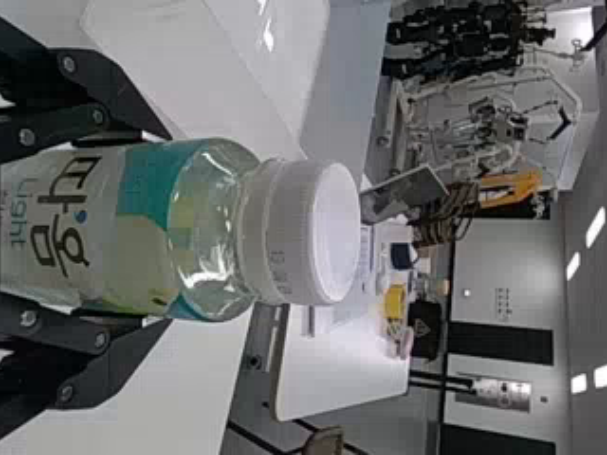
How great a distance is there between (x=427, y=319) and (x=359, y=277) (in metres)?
0.78

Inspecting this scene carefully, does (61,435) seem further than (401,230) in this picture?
No

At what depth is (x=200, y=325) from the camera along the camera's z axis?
343 millimetres

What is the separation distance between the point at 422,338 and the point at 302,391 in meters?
1.03

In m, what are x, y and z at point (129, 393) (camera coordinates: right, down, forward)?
(-0.112, 0.109, 0.280)

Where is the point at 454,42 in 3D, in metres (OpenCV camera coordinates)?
(1.030, -1.265, 2.708)

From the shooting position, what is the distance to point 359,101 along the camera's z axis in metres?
0.48

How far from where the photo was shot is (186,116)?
29.8cm

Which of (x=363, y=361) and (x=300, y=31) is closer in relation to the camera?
(x=300, y=31)

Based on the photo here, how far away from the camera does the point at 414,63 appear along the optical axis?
291.8cm

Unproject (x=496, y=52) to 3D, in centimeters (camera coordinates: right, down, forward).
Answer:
(134.9, -123.3, 275.1)

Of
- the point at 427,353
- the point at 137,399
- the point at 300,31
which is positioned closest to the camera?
the point at 137,399

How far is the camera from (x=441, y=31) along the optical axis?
2.67m

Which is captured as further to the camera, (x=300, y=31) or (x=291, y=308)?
(x=291, y=308)

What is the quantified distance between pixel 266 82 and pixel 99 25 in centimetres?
20.5

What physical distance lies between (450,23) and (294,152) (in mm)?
2813

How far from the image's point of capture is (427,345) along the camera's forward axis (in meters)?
1.67

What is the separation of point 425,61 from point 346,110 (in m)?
2.75

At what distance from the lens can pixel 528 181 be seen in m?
5.38

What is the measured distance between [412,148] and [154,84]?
4.83 m

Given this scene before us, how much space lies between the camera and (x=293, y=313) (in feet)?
2.40

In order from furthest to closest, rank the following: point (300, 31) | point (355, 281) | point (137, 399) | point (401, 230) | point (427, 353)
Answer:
1. point (427, 353)
2. point (401, 230)
3. point (355, 281)
4. point (300, 31)
5. point (137, 399)

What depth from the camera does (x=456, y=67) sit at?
295.9cm
